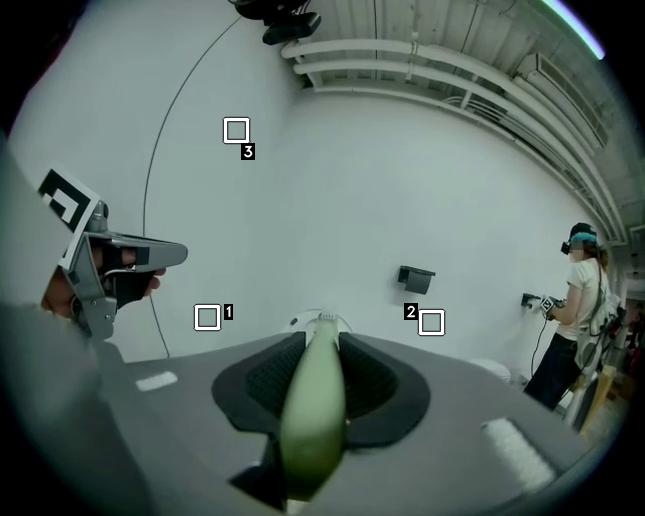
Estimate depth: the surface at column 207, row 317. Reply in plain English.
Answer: The z-distance from the camera to the surface at column 207, row 317 is 73.7 cm.
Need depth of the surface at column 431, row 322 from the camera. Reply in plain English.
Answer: The distance between the lens and the surface at column 431, row 322 is 73.1 cm.
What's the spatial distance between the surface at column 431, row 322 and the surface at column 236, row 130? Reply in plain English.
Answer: The surface at column 431, row 322 and the surface at column 236, row 130 sit about 156.0 cm from each other.
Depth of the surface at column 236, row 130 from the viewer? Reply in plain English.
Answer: The surface at column 236, row 130 sits 63.1 cm from the camera.
